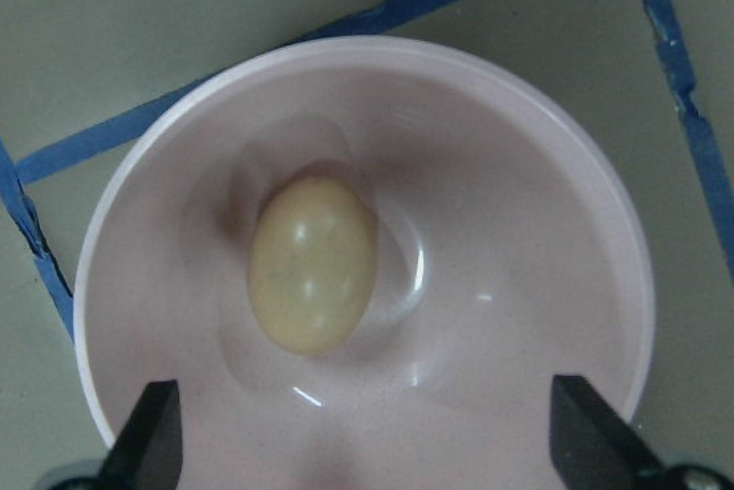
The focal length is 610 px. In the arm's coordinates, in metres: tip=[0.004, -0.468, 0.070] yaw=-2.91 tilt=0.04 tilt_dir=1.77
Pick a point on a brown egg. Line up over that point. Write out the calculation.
Brown egg: at (311, 266)
Spot straight below the gripper: (351, 335)
Error right in the image ≈ -0.013 m
Error up in the image ≈ 0.025 m
Image right, in the arm's axes = (cos(yaw), sin(yaw)) = (cos(-2.91), sin(-2.91)) = (-0.973, -0.230)
Image up, in the arm's axes = (-sin(yaw), cos(yaw)) = (0.230, -0.973)
Move = error right · image right + error up · image up = -0.013 · (-0.973, -0.230) + 0.025 · (0.230, -0.973) = (0.018, -0.021) m
Target = tip + move = (0.004, -0.468) + (0.018, -0.021) = (0.022, -0.489) m
Distance to move = √(0.018² + (-0.021)²) = 0.028 m
Lined up already (within 0.02 m)? 0.028 ≥ 0.02, so no
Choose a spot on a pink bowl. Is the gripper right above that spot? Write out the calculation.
Pink bowl: at (522, 199)
Spot straight below the gripper: (351, 335)
Error right in the image ≈ 0.055 m
Error up in the image ≈ 0.043 m
Image right, in the arm's axes = (cos(yaw), sin(yaw)) = (cos(-2.91), sin(-2.91)) = (-0.973, -0.230)
Image up, in the arm's axes = (-sin(yaw), cos(yaw)) = (0.230, -0.973)
Move = error right · image right + error up · image up = 0.055 · (-0.973, -0.230) + 0.043 · (0.230, -0.973) = (-0.044, -0.054) m
Target = tip + move = (0.004, -0.468) + (-0.044, -0.054) = (-0.040, -0.522) m
Distance to move = √((-0.044)² + (-0.054)²) = 0.070 m
Lined up (within 0.02 m)? 0.070 ≥ 0.02, so no
